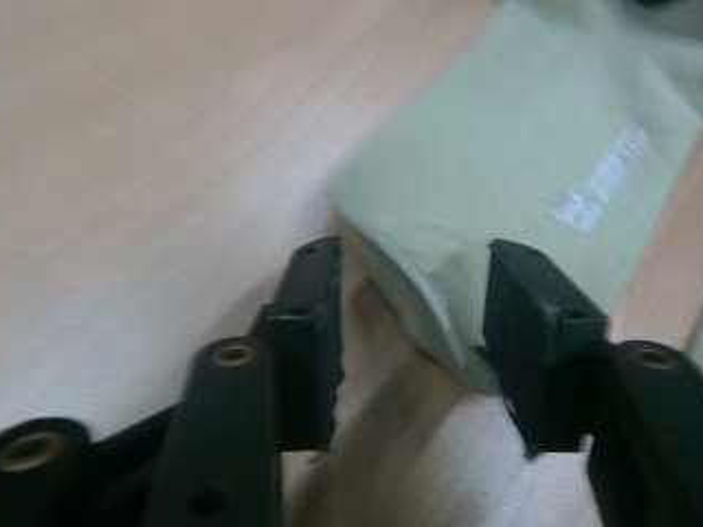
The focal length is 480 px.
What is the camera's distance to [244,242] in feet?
0.391

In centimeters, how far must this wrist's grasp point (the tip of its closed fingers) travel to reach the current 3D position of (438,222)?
2.3

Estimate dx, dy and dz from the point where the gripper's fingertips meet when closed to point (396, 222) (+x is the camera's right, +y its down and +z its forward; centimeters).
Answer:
(-0.3, -1.8, 1.2)

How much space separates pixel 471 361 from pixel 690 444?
0.161 ft

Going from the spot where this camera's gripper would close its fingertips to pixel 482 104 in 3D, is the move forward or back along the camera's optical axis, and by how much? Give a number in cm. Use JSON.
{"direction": "forward", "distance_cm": 3.3}

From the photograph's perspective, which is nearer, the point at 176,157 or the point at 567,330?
the point at 567,330

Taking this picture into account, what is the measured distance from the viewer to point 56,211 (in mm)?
117

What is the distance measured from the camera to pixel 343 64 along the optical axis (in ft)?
0.483

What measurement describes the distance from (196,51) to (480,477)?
138 mm

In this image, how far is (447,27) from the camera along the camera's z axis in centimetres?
16.0

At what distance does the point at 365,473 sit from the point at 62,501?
6.2cm

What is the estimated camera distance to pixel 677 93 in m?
0.150

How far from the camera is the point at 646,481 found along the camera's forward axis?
0.053m

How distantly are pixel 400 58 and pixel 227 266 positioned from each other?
8.8 centimetres

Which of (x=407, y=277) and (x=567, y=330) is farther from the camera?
(x=407, y=277)

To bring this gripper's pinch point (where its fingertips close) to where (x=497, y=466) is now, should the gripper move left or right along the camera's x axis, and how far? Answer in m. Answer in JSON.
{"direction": "right", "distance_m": 0.018}

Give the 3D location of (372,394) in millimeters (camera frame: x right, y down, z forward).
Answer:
(5, 29, 107)

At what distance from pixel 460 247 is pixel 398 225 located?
2.0 centimetres

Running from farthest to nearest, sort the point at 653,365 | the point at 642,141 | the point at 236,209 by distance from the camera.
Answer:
the point at 642,141, the point at 236,209, the point at 653,365

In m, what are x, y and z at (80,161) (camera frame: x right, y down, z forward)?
(-0.069, -0.026, 0.123)

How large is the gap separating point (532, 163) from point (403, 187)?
41mm

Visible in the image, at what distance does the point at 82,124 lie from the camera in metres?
0.128

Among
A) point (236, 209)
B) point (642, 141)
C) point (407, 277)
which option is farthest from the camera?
point (642, 141)

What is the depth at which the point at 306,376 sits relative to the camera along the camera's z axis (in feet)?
0.241

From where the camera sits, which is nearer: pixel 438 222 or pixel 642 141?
pixel 438 222

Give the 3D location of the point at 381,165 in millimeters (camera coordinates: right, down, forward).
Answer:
(8, -27, 133)

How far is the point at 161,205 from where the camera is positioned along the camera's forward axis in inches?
4.76
